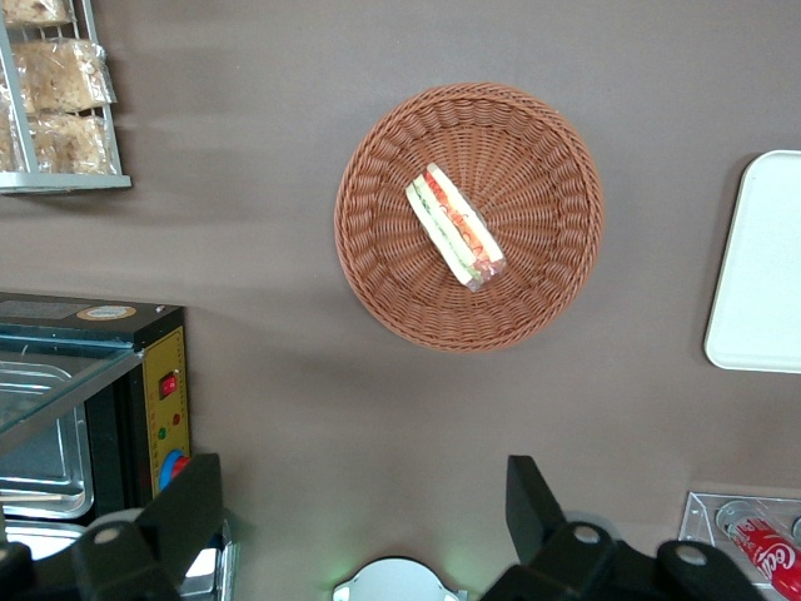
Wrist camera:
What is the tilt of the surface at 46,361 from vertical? 9°
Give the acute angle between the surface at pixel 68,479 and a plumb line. 81°
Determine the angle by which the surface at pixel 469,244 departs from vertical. 49°
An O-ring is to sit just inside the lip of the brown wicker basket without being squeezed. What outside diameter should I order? 28 centimetres
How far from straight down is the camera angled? 14°
